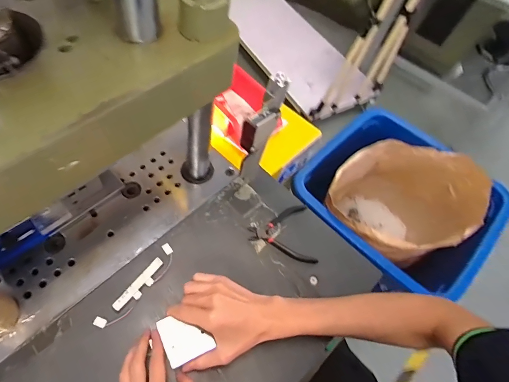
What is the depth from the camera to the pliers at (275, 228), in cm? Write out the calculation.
Edges: (247, 228), (318, 262)
Actual span parallel to the image plane ~ 13.6 cm
Apparent span = sqrt((318 - 247)**2 + (262 - 228)**2) = 79 px
Focal length ~ 320 px
Distance from the camera = focal length * actual span / apparent span = 320 * 13.6 / 79 = 55.1 cm
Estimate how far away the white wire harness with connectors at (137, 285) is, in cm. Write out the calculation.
Edges: (173, 249), (100, 328)
Actual span parallel to the image plane ~ 16.7 cm
Apparent span = sqrt((173 - 100)**2 + (328 - 249)**2) = 108 px
Distance from the camera = focal length * actual span / apparent span = 320 * 16.7 / 108 = 49.5 cm
